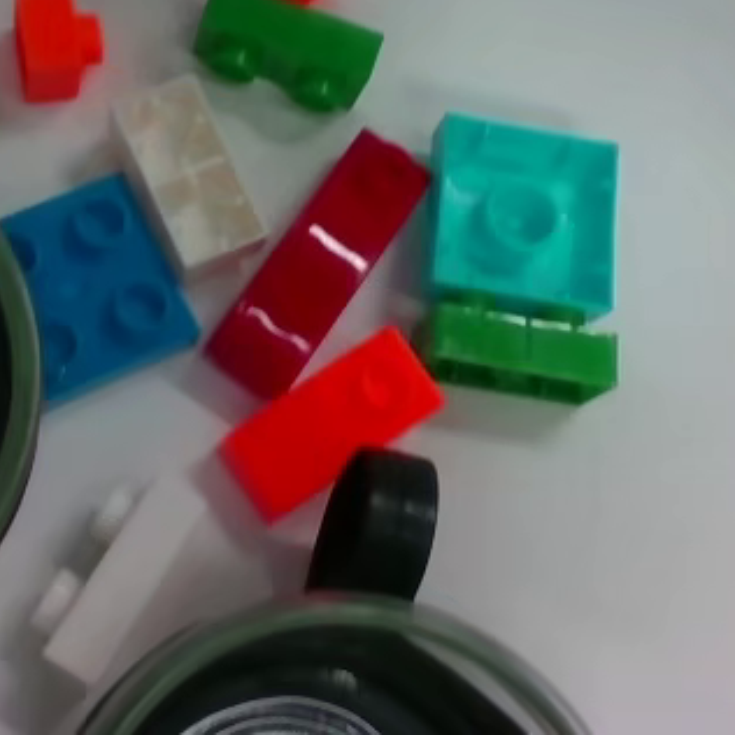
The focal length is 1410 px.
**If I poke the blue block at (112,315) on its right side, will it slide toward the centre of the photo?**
No.

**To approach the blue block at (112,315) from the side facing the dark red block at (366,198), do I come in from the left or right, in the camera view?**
Right.

